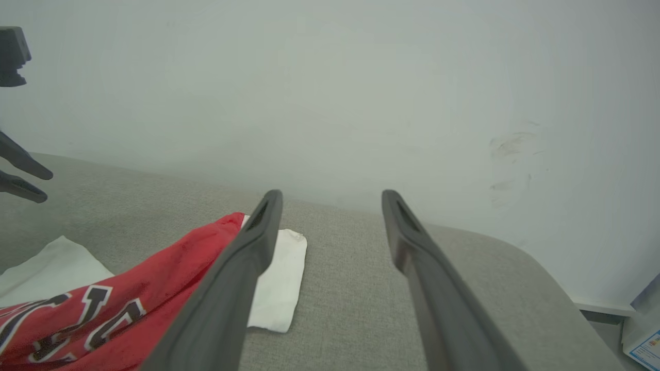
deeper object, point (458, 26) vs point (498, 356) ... point (458, 26)
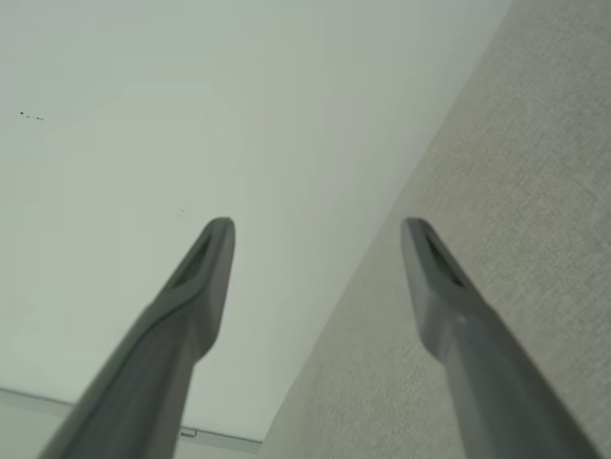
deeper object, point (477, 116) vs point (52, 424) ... point (52, 424)
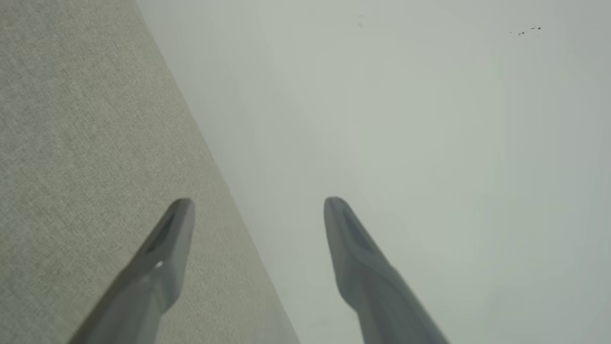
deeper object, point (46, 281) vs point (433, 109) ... point (433, 109)
